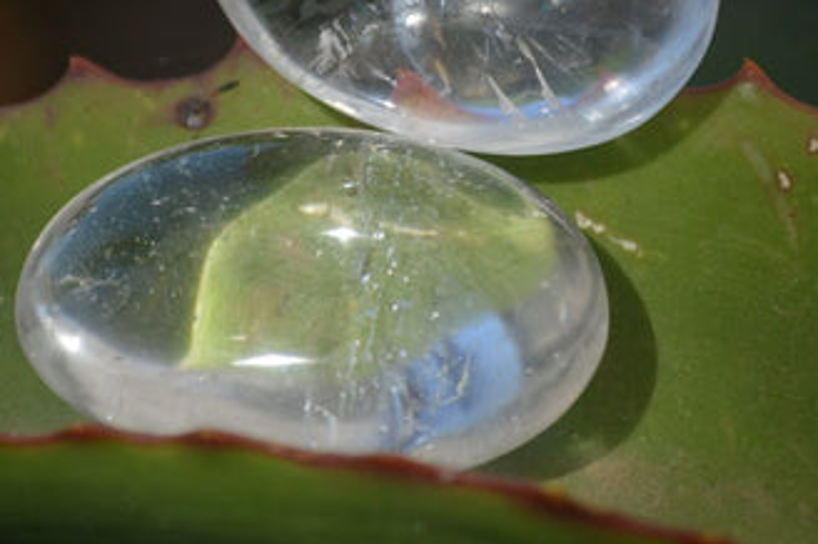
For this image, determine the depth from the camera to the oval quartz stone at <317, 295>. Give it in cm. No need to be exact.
about 21 cm
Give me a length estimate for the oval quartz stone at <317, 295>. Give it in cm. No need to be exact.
about 5 cm
